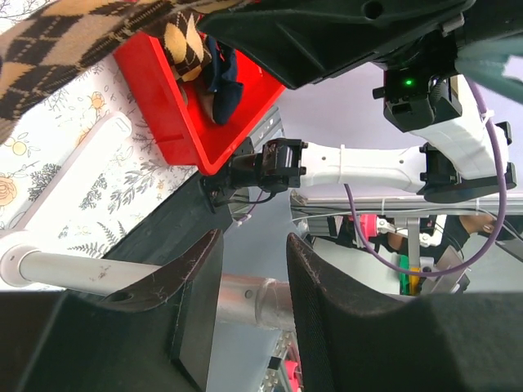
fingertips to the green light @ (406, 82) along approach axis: 17.0 centimeters
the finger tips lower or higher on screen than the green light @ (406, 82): lower
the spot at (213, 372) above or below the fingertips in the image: below
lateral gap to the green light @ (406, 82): right 13.0 centimeters
